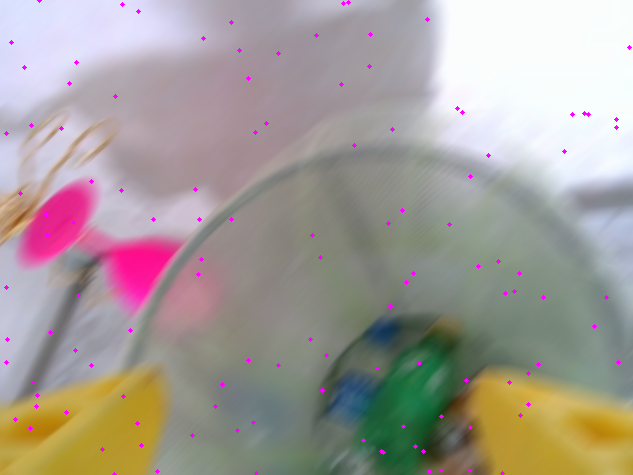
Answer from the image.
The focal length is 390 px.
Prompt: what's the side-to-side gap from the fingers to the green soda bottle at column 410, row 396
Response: Right by 86 mm

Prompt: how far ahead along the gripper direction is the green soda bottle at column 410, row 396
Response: Around 200 mm

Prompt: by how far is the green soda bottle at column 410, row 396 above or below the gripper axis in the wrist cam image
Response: Down by 212 mm

